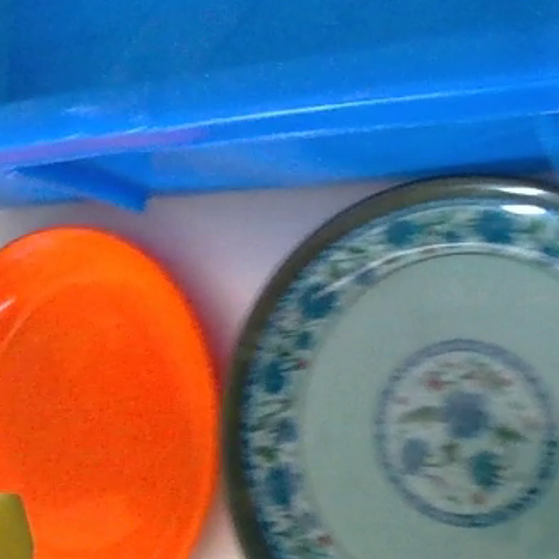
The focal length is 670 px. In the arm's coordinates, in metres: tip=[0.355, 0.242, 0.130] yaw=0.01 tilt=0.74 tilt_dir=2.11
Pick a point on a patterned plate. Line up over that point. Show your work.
Patterned plate: pixel (488, 433)
Where the gripper would land: (489, 460)
Gap right in the picture ~ 0.000 m
Gap up in the picture ~ 0.008 m
Picture right, in the arm's axes = (cos(yaw), sin(yaw)) = (cos(0.01), sin(0.01)) = (1.000, 0.010)
Picture up, in the arm's axes = (-sin(yaw), cos(yaw)) = (-0.010, 1.000)
Move = gap right * picture right + gap up * picture up = 0.000 * (1.000, 0.010) + 0.008 * (-0.010, 1.000) = (0.000, 0.008) m
Target = tip + move = (0.355, 0.242) + (0.000, 0.008) = (0.355, 0.250) m
Length of the move = sqrt(0.000**2 + 0.008**2) = 0.008 m
Lined up before moving (within 0.02 m)? 0.008 < 0.02, so yes
